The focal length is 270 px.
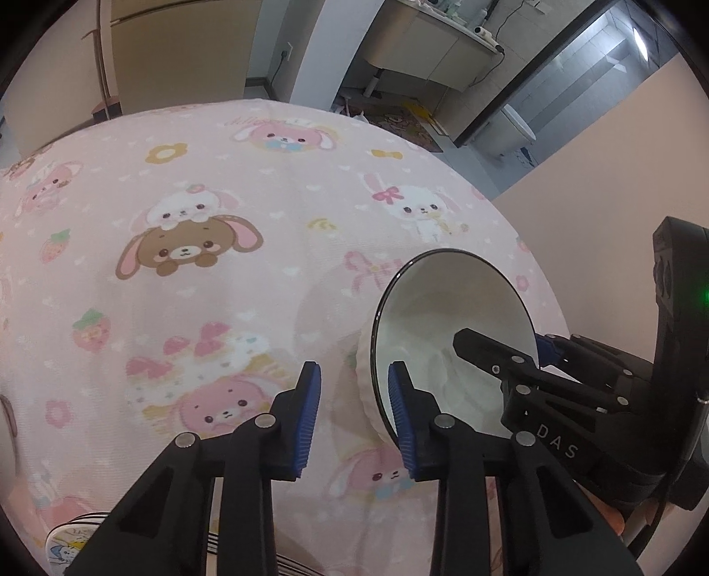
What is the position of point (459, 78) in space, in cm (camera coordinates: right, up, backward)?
(63.2, 131.9, -113.7)

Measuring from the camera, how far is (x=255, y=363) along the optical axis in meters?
0.140

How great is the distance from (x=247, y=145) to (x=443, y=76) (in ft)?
5.231

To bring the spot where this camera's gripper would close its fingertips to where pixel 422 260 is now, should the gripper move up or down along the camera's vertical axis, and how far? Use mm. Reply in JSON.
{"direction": "up", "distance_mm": 53}

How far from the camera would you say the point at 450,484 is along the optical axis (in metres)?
0.052

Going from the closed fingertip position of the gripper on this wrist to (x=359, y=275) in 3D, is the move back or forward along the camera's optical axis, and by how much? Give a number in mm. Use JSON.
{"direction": "forward", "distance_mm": 51}

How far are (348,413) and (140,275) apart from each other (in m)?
0.151

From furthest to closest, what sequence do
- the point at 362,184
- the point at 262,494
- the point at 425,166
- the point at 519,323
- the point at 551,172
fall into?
the point at 551,172, the point at 425,166, the point at 362,184, the point at 519,323, the point at 262,494

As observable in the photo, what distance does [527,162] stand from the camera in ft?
7.667

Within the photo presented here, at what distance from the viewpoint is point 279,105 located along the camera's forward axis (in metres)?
0.211

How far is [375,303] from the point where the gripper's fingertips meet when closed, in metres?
0.060

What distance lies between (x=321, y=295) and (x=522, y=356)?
0.122 meters

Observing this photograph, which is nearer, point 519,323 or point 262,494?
point 262,494

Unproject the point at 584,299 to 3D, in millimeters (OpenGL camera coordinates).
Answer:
(379, -1, -329)

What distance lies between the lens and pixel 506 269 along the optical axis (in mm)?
250

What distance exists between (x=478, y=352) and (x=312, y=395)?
0.097 m

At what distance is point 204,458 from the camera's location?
0.201 ft

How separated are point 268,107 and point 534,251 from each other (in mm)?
453

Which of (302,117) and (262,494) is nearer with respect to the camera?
(262,494)

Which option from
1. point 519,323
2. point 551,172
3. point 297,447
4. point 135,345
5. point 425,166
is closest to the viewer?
point 297,447

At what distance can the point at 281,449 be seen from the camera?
0.071 m

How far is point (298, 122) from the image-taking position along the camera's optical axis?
21.0 cm

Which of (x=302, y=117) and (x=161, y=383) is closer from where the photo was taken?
(x=161, y=383)

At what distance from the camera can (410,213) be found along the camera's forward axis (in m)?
0.219

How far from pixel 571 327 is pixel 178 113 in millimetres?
614

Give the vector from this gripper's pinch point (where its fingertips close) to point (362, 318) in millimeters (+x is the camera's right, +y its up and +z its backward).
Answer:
(6, 22, -42)

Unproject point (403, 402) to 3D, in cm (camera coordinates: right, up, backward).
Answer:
(1.7, -3.6, -8.9)
